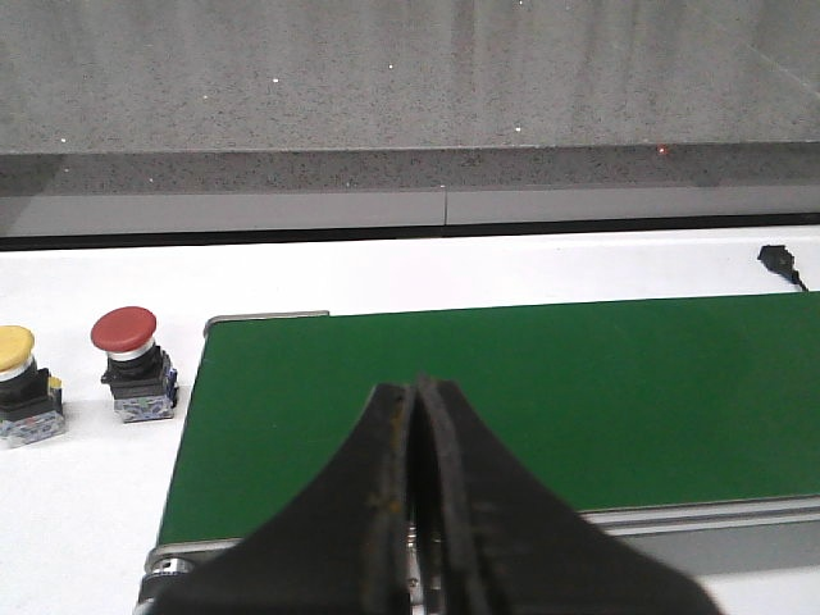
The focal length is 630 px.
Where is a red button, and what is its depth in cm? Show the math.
Location: (123, 329)
Edges: (92, 329), (155, 329)
Size in pixels = 155 - 92 = 63 px
True size ~ 3.7 cm
Distance from the camera = focal length * true size / size in pixels = 630 * 3.7 / 63 = 37.0 cm
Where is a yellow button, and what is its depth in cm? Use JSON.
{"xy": [16, 338], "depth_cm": 38.5}
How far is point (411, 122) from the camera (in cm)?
57.5
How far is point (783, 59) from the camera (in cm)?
70.5
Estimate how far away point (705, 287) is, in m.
0.543
